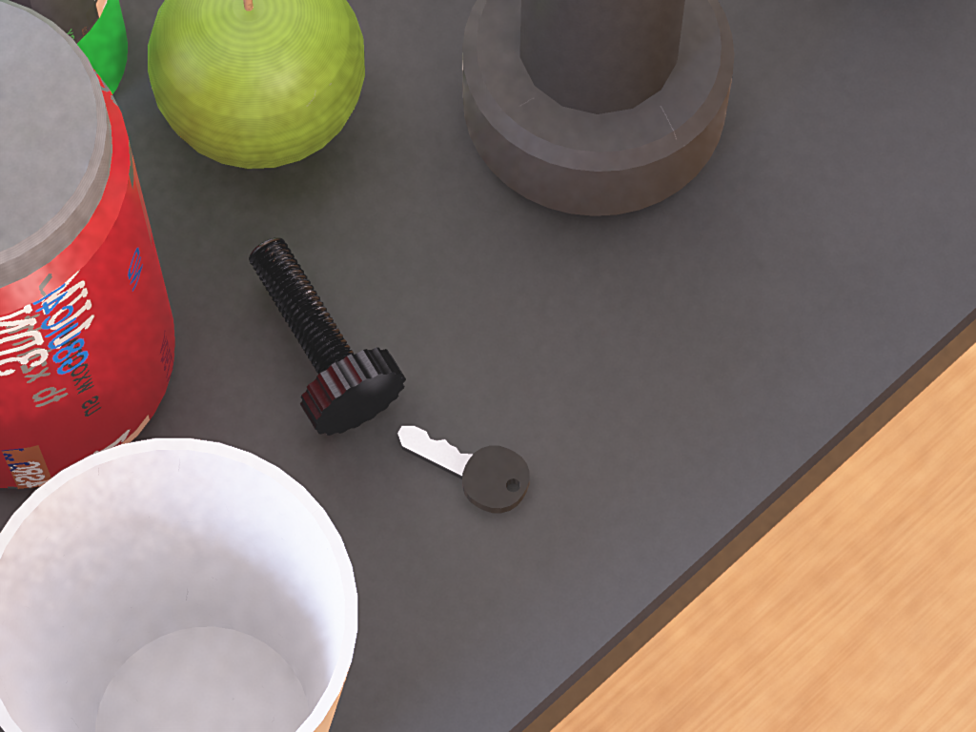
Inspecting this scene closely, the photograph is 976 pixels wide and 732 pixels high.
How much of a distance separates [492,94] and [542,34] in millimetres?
33

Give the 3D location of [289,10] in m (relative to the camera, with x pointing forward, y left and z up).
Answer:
(0.739, 0.055, 0.098)

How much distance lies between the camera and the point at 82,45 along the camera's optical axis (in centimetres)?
75.7

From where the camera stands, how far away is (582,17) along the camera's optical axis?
2.316 feet

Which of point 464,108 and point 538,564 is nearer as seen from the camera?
point 538,564

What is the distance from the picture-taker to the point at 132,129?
0.788 meters

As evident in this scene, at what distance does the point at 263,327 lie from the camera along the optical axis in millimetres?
761

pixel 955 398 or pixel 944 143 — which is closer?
pixel 944 143

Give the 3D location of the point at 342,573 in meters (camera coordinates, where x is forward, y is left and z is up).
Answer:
(0.629, 0.034, -0.049)

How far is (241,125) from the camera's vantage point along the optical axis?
2.432 ft

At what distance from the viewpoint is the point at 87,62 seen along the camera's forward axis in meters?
0.645

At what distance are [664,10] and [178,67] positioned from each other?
5.38 inches

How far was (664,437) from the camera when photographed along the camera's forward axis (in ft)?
2.453

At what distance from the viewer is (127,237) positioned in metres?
0.663

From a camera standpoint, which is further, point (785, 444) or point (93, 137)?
point (785, 444)

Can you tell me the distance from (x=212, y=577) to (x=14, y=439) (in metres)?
0.064

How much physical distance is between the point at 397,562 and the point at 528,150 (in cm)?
12.1
